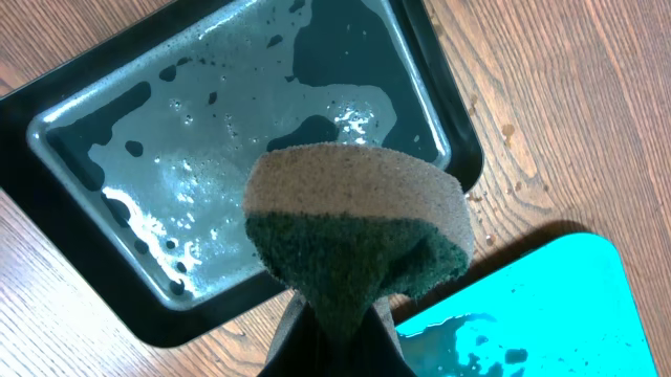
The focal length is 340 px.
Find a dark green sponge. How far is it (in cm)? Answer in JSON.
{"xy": [360, 231], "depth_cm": 6.7}
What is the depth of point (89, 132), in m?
0.226
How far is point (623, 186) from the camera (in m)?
0.294
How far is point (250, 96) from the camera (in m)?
0.233
